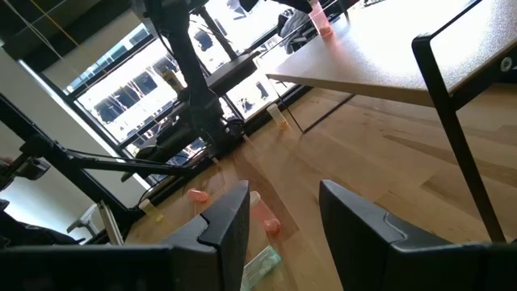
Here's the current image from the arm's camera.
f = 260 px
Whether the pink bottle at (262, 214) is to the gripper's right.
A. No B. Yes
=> A.
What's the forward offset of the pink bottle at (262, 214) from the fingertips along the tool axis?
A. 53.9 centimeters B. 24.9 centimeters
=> B.
